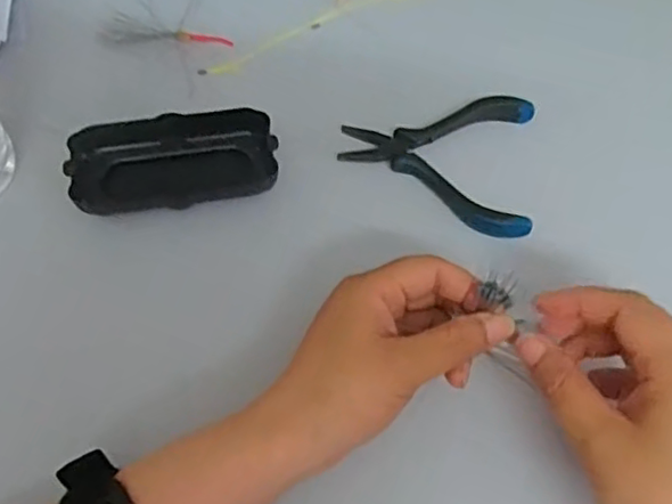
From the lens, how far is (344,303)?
31.2 cm

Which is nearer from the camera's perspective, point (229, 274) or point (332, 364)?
point (332, 364)

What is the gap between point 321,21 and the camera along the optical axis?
1.516 ft

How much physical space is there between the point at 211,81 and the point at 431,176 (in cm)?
15.0

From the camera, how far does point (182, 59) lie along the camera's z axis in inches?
17.09

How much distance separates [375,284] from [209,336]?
4.21 inches

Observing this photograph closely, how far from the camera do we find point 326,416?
0.963 ft

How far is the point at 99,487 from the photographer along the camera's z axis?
0.905 feet

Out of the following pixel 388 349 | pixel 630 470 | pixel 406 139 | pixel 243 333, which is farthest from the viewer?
pixel 406 139

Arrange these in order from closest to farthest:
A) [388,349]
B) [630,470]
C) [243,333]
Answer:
[630,470], [388,349], [243,333]

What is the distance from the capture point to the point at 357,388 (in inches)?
11.74

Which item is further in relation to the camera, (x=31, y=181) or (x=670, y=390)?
(x=31, y=181)

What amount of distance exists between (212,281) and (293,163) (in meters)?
0.082

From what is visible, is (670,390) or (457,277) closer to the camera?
(670,390)

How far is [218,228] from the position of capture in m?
0.386

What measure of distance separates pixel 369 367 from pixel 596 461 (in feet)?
0.320

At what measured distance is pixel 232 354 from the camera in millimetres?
370

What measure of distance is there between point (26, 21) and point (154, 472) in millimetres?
303

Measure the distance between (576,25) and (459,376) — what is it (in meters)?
0.292

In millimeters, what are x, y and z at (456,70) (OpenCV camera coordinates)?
(79, -120, 461)

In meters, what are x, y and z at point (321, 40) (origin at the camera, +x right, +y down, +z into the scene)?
(-0.009, -0.138, 0.456)

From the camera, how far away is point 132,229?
0.385m

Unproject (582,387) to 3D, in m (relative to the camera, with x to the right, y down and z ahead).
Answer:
(0.102, 0.056, 0.288)
